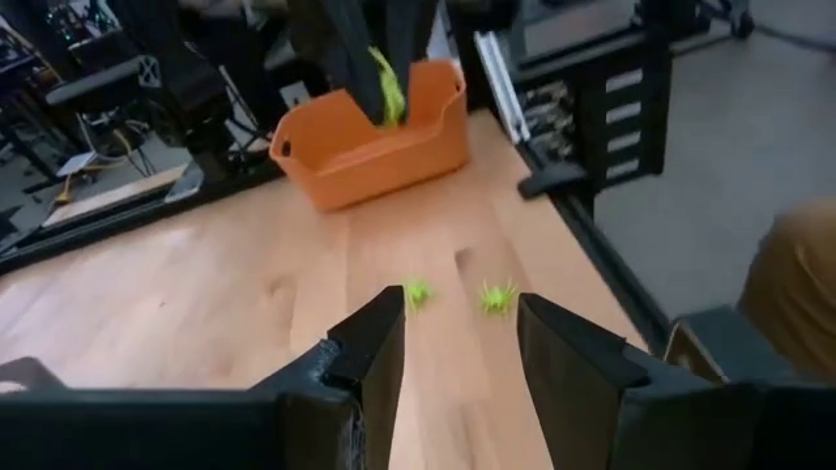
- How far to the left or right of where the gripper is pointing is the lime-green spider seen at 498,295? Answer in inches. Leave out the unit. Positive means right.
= 1.7
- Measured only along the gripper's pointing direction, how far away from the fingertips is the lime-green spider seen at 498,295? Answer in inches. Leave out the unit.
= 6.7
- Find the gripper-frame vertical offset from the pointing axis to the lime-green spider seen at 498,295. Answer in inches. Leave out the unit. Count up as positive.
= -3.3
